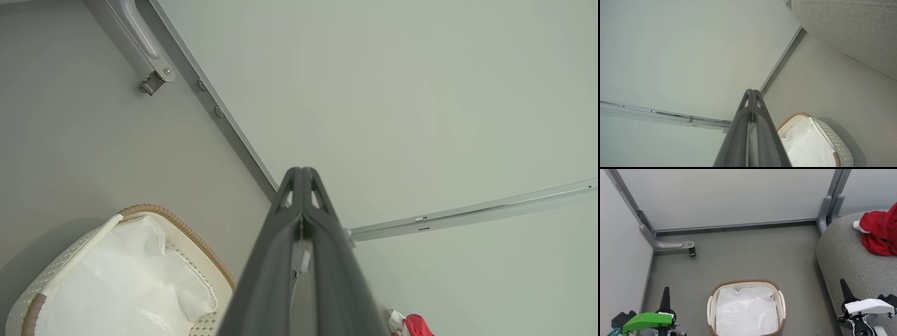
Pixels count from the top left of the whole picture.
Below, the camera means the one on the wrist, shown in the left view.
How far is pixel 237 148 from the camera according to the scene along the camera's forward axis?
2.847ft

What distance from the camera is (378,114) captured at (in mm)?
681

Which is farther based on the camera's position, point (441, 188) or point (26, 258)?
point (441, 188)

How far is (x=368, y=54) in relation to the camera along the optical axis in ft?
1.958

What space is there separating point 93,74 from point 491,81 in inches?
34.22

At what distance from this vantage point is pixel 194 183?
2.191 feet

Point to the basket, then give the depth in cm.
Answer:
(177, 228), 42.7 cm

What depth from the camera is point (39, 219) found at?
1.226ft

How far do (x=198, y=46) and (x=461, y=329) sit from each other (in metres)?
1.652

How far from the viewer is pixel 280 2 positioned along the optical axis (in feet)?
1.837

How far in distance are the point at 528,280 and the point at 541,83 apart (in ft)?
2.650

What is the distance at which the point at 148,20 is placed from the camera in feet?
2.130

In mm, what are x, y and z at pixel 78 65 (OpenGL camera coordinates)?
(-436, 204, -480)

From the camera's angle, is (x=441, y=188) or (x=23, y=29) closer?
(x=23, y=29)

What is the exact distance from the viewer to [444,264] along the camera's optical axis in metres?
0.990

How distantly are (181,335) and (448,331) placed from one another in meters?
1.356

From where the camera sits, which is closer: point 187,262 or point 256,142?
point 187,262

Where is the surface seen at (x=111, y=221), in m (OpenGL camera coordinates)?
(-0.237, -0.068, -0.319)
